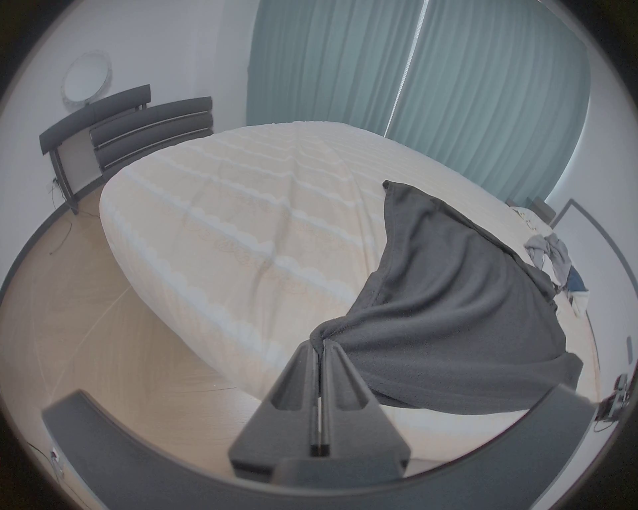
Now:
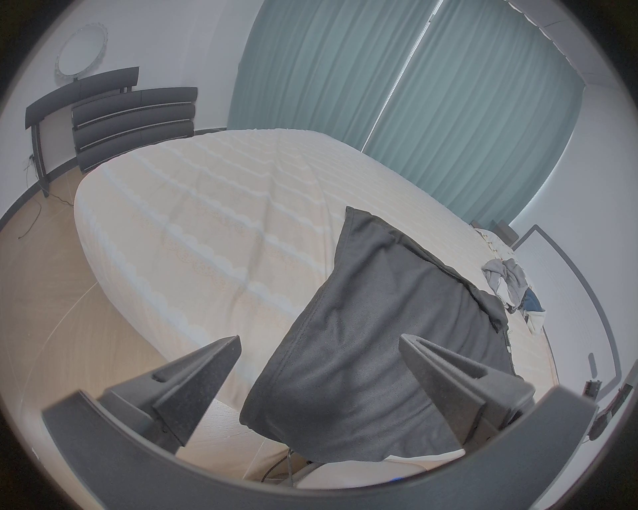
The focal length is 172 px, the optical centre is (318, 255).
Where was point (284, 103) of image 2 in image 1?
[298, 100]
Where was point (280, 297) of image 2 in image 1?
[312, 271]
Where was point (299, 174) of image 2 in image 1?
[322, 156]
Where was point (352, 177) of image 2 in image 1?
[377, 157]
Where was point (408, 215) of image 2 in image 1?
[442, 192]
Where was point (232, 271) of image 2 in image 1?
[257, 246]
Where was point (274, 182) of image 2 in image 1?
[298, 164]
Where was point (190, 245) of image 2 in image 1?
[212, 224]
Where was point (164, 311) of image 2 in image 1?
[183, 291]
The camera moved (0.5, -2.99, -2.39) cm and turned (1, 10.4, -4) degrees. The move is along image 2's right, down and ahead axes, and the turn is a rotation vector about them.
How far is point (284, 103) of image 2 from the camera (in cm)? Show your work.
In image 1: (298, 100)
Lens distortion: too large to triangulate
Depth by eye ≈ 137.2 cm
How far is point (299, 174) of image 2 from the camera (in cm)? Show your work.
In image 1: (322, 156)
Lens distortion: too large to triangulate
Depth by eye ≈ 41.0 cm
